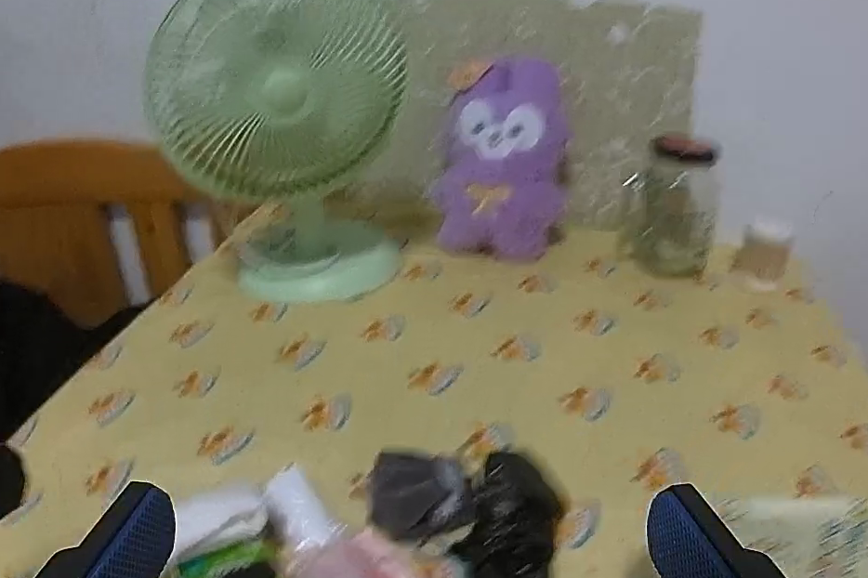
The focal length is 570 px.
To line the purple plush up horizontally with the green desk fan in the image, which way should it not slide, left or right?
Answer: right
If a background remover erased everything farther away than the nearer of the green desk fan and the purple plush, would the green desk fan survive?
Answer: yes
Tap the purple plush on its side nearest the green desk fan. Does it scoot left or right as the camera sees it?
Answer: right
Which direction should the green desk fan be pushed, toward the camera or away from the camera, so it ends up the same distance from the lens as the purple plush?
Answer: away from the camera
